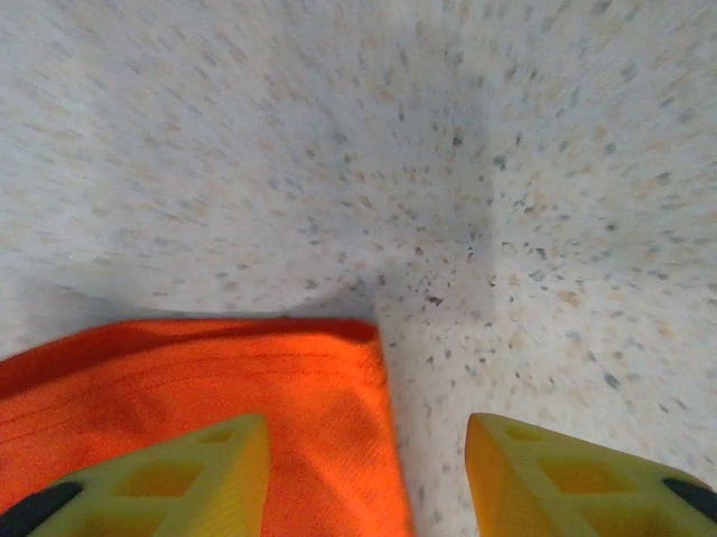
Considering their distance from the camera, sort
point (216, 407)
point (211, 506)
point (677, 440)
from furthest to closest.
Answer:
point (216, 407), point (677, 440), point (211, 506)

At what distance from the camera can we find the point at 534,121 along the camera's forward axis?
0.427ft

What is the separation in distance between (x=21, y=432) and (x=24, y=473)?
0.053 feet

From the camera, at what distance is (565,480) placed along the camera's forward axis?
7.2cm

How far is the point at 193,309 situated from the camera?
15.4 cm

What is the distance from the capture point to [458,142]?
13.4 cm

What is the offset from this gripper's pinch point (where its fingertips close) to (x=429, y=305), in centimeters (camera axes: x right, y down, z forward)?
(2.1, -2.4, 4.6)

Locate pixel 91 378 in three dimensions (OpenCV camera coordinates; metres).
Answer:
(-0.097, 0.038, 0.157)

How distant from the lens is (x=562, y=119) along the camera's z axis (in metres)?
0.129

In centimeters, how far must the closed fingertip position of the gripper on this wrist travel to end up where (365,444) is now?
5.3

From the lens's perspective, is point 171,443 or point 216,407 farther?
point 216,407

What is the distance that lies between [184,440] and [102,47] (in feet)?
0.488

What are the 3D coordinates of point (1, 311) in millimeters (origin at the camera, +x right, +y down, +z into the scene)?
(-140, 15, 170)

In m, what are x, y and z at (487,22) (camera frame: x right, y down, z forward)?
(0.039, -0.076, 0.131)

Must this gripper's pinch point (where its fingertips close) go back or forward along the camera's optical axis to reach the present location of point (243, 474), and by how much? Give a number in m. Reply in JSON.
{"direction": "back", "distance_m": 0.017}

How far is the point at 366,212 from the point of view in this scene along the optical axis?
141 mm

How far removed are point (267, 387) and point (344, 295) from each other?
41 mm

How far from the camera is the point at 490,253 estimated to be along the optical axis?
5.29 inches

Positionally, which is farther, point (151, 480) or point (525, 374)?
point (525, 374)

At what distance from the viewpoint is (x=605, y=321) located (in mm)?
129

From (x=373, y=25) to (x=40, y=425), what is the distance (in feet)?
0.598

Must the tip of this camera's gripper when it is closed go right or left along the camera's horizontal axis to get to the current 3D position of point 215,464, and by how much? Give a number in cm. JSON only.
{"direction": "left", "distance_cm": 2.4}

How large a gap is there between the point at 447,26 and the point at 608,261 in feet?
0.282

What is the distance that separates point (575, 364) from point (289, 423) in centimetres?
9.3

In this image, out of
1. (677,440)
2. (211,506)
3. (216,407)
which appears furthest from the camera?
(216,407)

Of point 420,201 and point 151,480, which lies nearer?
point 151,480

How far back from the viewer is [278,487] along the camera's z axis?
0.483ft
